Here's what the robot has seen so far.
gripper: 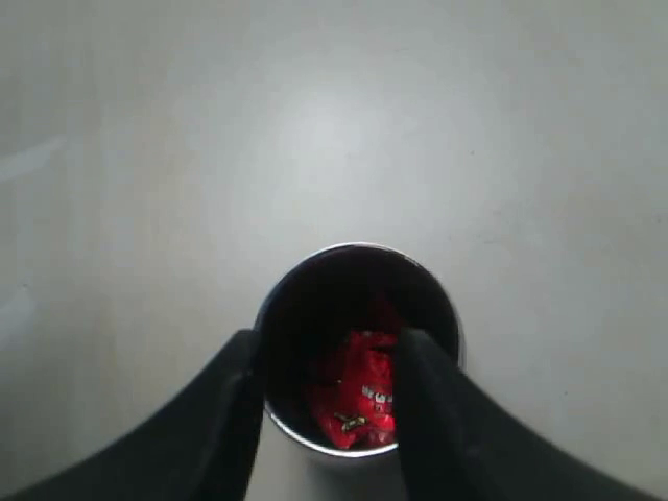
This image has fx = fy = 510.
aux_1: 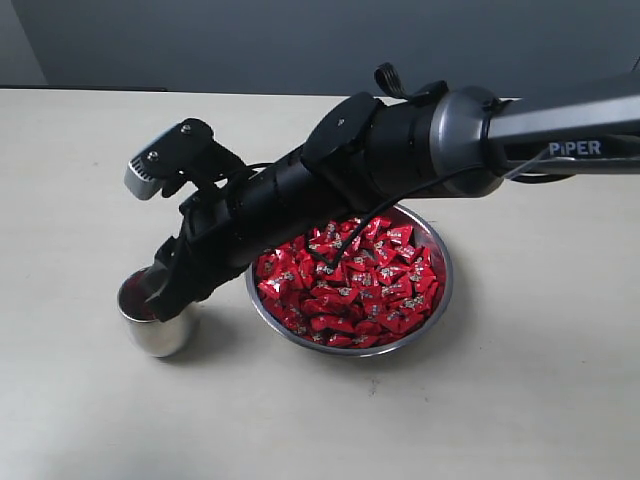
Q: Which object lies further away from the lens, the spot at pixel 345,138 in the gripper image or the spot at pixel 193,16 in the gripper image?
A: the spot at pixel 193,16 in the gripper image
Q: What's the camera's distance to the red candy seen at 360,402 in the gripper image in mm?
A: 180 mm
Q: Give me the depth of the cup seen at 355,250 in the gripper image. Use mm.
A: 176 mm
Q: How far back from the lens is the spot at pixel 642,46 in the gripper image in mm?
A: 286 mm
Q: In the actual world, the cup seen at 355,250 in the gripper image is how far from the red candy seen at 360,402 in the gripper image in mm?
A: 53 mm
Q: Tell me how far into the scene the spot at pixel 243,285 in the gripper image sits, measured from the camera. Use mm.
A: 266 mm
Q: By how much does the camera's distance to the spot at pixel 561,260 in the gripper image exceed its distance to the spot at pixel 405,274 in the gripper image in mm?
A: 61 mm
